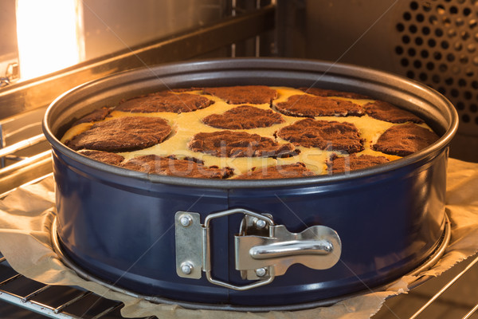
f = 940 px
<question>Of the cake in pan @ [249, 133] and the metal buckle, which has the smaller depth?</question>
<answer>the metal buckle</answer>
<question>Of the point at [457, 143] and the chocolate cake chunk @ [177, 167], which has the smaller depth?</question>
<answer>the chocolate cake chunk @ [177, 167]</answer>
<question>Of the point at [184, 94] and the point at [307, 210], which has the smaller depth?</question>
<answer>the point at [307, 210]</answer>
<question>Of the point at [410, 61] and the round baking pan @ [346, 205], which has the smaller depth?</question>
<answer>the round baking pan @ [346, 205]</answer>
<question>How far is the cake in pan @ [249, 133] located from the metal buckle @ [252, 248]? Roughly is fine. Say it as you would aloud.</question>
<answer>sixteen centimetres</answer>
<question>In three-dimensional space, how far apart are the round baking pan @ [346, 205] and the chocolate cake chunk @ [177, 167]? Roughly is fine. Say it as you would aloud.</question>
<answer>thirteen centimetres</answer>
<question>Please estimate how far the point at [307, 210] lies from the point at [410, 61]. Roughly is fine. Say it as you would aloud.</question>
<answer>thirty centimetres</answer>
